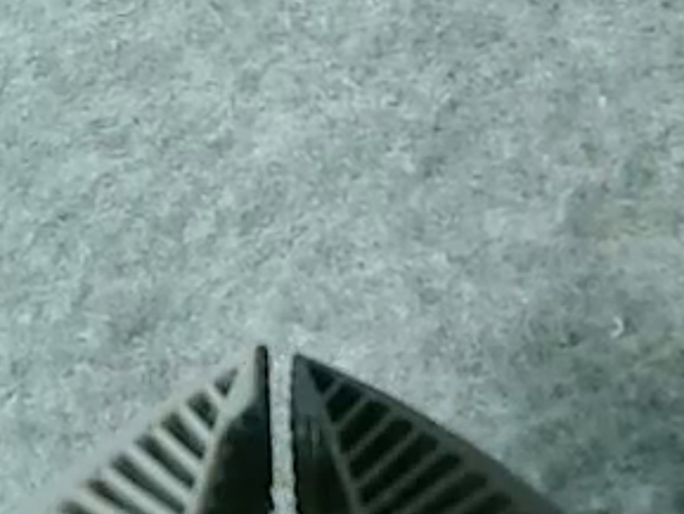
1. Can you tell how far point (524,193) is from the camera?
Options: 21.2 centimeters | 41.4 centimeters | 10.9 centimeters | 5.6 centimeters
21.2 centimeters
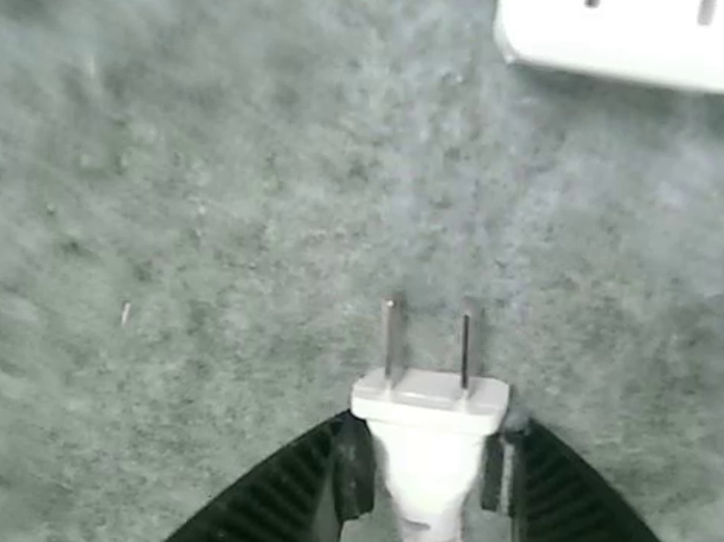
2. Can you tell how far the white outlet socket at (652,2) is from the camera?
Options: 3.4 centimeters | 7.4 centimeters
7.4 centimeters
